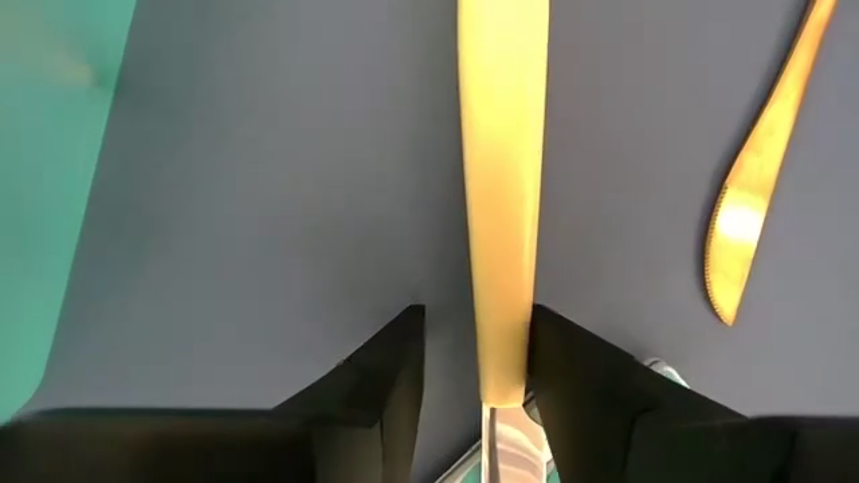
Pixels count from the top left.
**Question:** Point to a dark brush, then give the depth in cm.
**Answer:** No dark brush in this image.

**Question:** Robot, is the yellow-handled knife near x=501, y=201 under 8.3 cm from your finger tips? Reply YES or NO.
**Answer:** YES.

